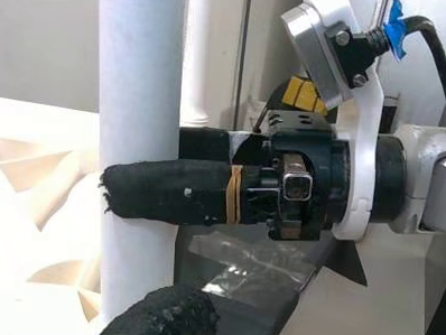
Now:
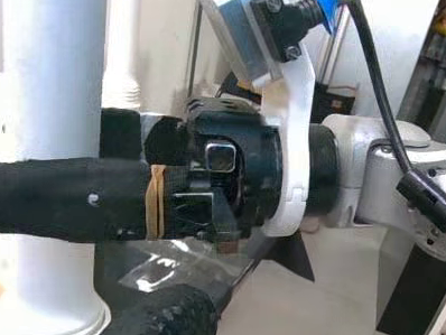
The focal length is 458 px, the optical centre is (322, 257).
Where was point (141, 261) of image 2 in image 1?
[219, 271]
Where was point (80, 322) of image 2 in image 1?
hidden
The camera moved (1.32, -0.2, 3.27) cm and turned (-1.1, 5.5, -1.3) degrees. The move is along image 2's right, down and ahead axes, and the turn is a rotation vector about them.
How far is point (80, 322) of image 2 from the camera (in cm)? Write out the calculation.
Same point in image 1: hidden, so can't triangulate
Depth ≈ 27.9 cm
